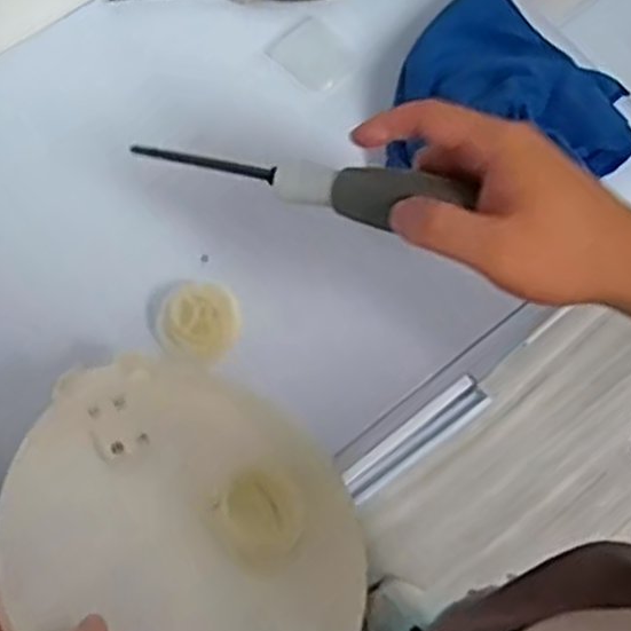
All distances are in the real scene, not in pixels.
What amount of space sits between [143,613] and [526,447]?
1.131m

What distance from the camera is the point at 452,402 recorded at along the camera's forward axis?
1482mm

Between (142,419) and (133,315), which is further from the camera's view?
(133,315)

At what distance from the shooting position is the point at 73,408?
1.675 ft

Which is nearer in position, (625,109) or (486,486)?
(625,109)

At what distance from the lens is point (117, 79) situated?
651mm

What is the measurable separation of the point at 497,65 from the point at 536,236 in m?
0.261

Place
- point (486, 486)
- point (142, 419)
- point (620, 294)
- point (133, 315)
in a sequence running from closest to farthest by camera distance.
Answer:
1. point (620, 294)
2. point (142, 419)
3. point (133, 315)
4. point (486, 486)

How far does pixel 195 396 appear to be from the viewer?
552 mm

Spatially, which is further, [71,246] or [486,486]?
[486,486]

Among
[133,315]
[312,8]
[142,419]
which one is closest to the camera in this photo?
[142,419]

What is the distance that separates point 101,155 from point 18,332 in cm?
14.3

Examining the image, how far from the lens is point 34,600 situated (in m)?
0.444

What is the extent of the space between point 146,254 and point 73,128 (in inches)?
4.55

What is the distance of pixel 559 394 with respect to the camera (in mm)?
1474

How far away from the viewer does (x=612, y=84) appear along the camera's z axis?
664mm

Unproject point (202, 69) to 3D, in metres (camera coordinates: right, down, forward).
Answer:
(-0.087, -0.190, 0.660)

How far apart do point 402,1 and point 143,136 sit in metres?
0.236

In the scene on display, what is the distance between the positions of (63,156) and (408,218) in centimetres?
33.1

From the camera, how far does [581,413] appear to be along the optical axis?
1471mm

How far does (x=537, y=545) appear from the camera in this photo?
5.052 ft

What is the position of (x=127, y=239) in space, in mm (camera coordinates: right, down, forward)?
(-136, -55, 629)

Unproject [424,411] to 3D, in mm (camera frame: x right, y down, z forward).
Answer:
(176, 152, 1488)
